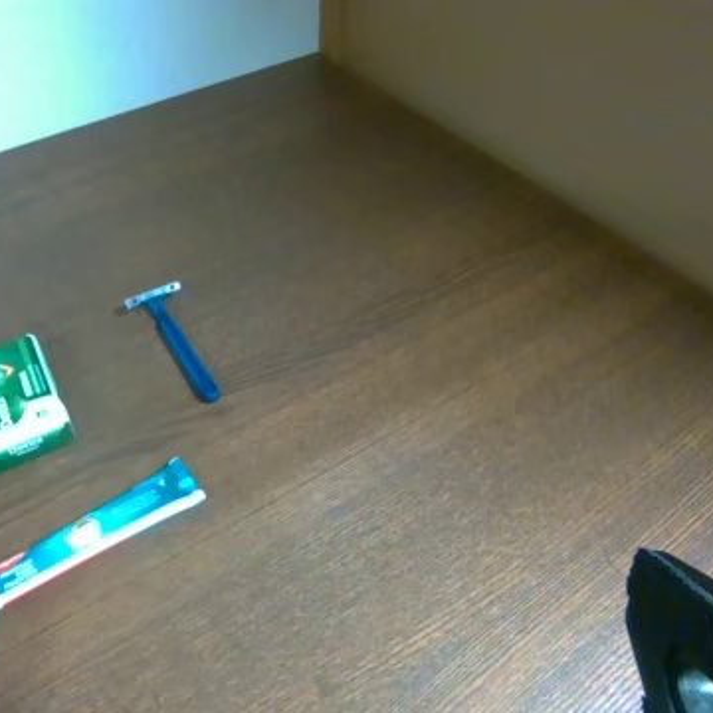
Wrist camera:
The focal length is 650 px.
If the frame stays fixed, which way must the picture move to put the toothpaste tube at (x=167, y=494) in the centre, left or right?
(1) right (2) left
-> (1)
Drawing a vertical line through the green packet at (x=18, y=416), how many of the toothpaste tube and the green packet at (x=18, y=416) lie strictly to its left in the picture: one or none?
(1) one (2) none
-> (2)
Would cropping away the right half of this picture keep the green packet at (x=18, y=416) in view?
(1) no (2) yes
-> (2)
